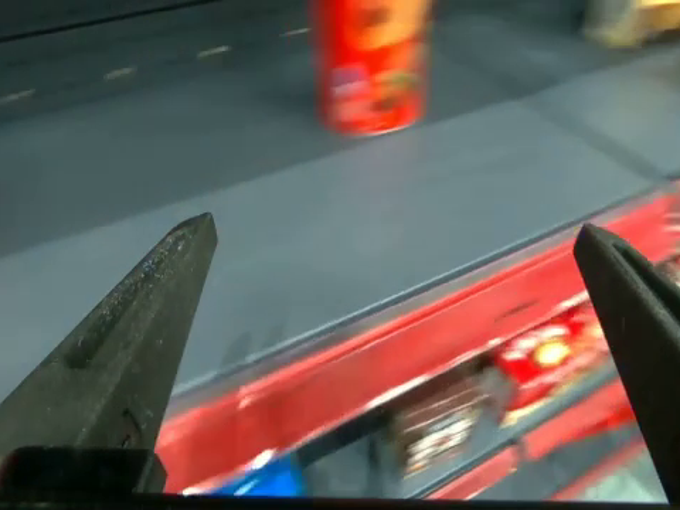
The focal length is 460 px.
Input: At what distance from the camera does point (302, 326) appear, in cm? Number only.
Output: 22.0
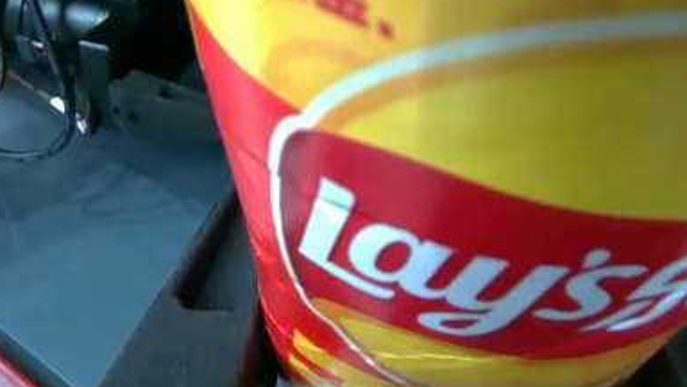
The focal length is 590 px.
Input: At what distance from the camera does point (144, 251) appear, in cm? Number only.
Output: 38.2
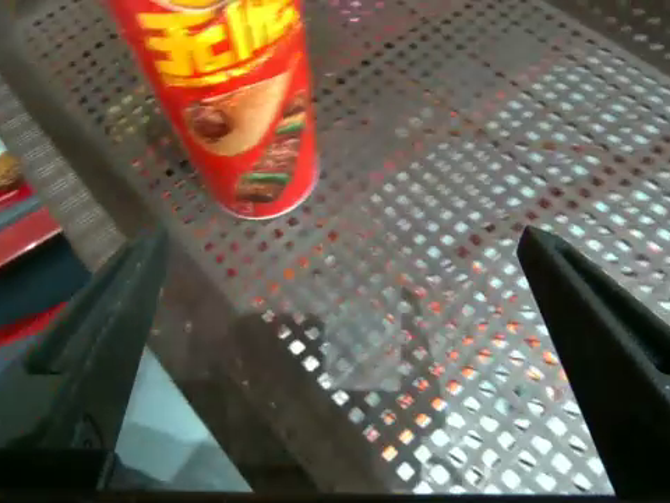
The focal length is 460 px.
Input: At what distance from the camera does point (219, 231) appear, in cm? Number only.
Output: 25.5
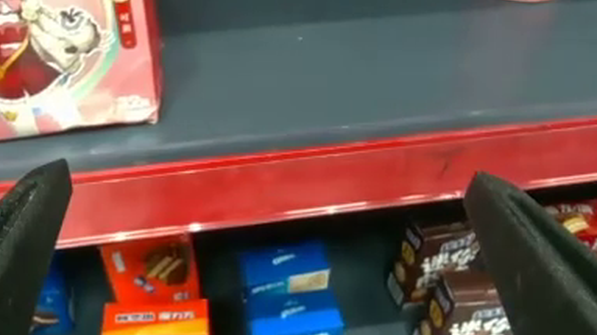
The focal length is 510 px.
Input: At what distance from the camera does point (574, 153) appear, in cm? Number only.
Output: 33.9
